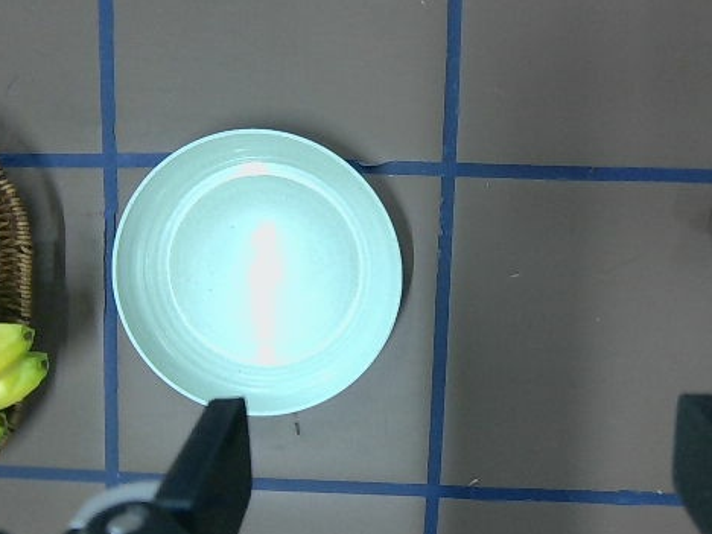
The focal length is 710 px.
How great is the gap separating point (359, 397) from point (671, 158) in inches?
10.92

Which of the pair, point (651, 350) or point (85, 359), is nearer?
point (651, 350)

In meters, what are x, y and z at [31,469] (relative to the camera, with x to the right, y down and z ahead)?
(-0.240, 0.150, 0.553)

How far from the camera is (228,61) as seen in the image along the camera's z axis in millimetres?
492

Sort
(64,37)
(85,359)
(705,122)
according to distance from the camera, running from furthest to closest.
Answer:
1. (85,359)
2. (64,37)
3. (705,122)

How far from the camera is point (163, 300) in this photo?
51.3 cm

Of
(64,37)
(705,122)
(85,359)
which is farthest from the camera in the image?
(85,359)

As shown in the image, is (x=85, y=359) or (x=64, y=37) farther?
(x=85, y=359)

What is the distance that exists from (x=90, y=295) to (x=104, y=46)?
0.176 meters

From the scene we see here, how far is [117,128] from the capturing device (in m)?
0.506

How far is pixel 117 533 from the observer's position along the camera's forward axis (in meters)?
0.101

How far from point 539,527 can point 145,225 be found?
357 mm

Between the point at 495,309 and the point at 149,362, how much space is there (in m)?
0.243

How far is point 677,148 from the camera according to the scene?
1.550 feet

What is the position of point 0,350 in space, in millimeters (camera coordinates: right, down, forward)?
(-213, 50, 448)

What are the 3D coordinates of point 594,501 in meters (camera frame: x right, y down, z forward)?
(0.175, 0.172, 0.519)

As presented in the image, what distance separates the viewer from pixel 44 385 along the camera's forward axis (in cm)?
54.2

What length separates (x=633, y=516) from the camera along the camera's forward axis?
518mm

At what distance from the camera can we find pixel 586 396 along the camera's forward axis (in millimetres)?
506

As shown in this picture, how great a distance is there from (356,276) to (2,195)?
0.242 m

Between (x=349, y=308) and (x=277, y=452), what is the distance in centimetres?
12.3

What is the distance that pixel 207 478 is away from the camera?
4.75 inches

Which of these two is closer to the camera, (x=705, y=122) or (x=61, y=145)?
(x=705, y=122)
